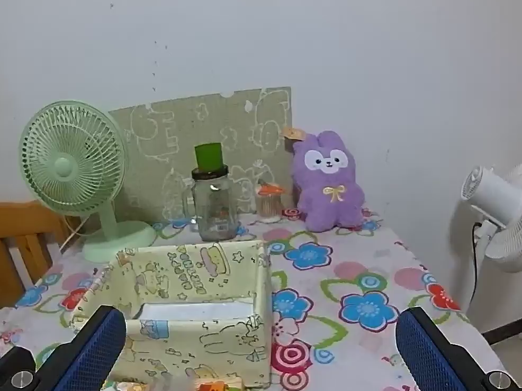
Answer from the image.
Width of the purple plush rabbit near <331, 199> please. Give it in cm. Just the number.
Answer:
12.0
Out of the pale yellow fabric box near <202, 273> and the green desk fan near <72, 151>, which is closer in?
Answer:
pale yellow fabric box
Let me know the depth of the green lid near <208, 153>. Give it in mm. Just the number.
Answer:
594
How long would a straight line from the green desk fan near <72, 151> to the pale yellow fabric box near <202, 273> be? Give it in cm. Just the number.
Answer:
31.1
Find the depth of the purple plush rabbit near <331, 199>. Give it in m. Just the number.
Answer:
0.619
